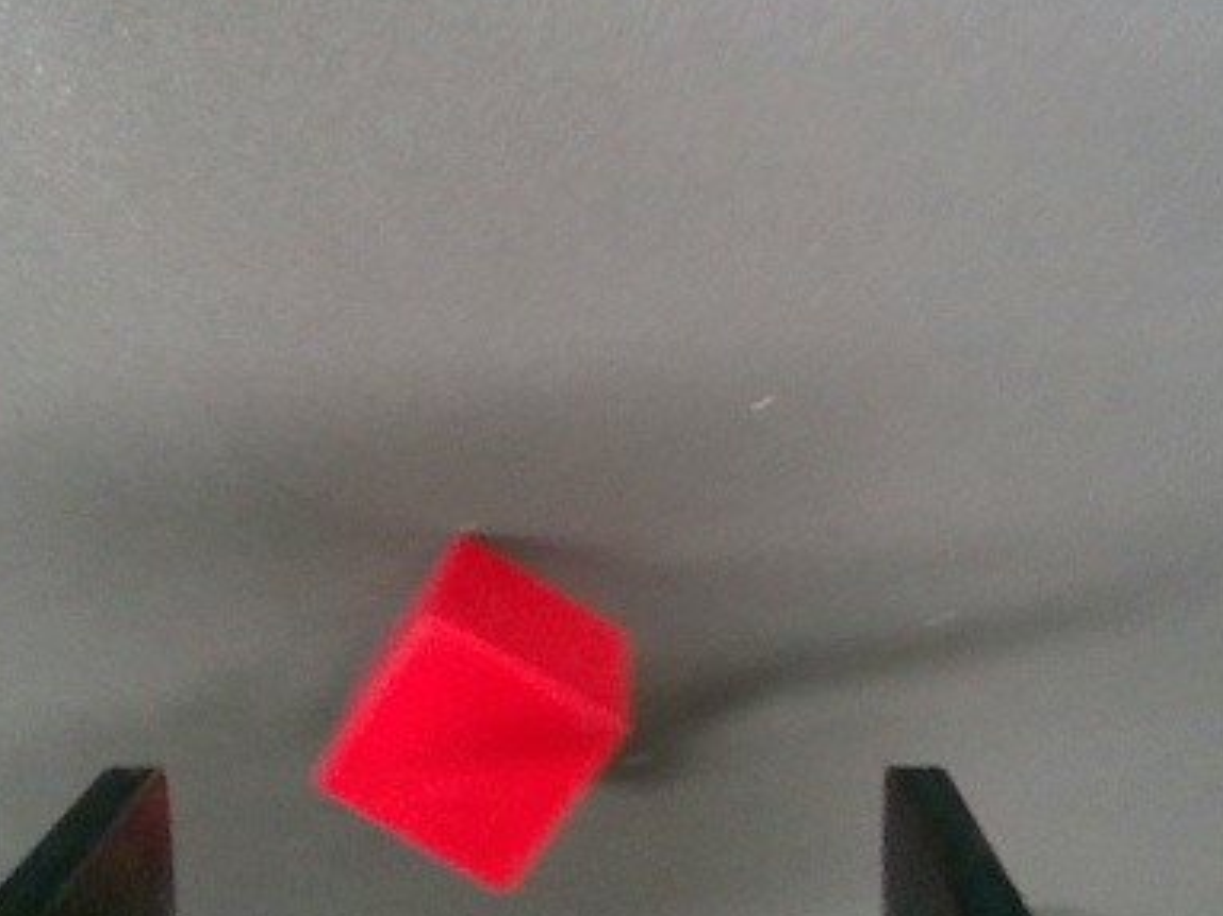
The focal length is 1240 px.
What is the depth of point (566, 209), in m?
0.199
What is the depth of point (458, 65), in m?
0.195
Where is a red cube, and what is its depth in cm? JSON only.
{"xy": [493, 706], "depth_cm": 17.6}
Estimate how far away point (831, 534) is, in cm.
20.8
